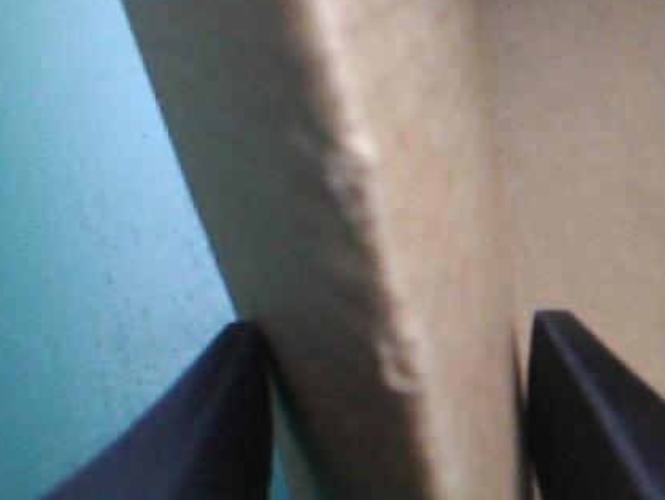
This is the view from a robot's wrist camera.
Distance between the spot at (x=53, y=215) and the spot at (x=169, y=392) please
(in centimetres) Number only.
30.5
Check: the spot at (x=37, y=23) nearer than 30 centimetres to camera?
No.
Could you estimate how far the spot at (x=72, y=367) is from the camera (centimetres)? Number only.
35.8
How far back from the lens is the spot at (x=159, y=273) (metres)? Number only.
0.377
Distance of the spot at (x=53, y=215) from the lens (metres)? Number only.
0.380
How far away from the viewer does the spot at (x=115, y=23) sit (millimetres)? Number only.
420
